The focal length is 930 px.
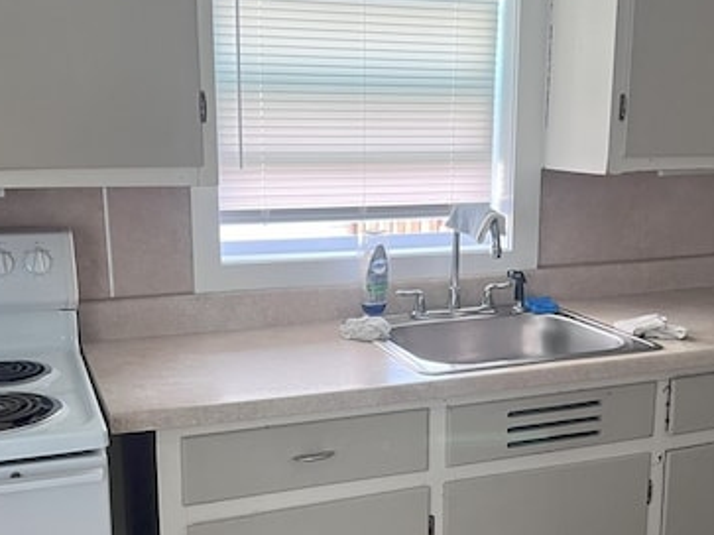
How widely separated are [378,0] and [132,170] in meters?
0.84

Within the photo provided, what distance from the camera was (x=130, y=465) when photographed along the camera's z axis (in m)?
2.09

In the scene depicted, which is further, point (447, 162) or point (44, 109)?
point (447, 162)

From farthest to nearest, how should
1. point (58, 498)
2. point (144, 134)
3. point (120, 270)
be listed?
point (120, 270), point (144, 134), point (58, 498)

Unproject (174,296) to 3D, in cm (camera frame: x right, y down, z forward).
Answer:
(-44, 7, 223)

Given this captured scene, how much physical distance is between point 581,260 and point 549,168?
0.31 meters

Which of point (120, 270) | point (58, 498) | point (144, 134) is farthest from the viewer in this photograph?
point (120, 270)

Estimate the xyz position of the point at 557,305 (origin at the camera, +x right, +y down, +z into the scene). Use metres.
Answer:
(0.54, 0.10, 2.50)

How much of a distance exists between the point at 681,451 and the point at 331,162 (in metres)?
1.10

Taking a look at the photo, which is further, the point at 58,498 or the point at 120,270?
the point at 120,270

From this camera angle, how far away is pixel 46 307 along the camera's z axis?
6.60 feet

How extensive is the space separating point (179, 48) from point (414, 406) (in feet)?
2.75

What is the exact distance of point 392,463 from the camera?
73.3 inches

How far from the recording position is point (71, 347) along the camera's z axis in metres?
2.02

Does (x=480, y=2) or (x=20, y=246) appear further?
(x=480, y=2)

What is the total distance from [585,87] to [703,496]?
1.03 metres

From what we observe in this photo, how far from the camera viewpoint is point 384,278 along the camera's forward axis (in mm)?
2337

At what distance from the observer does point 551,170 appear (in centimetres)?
254

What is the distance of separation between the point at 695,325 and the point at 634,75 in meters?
0.64

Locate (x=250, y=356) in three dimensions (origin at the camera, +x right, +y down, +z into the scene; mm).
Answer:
(-231, 196, 2030)

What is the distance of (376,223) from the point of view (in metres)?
2.46

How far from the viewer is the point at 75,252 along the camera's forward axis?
6.98 feet

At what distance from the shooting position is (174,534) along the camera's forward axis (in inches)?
68.0
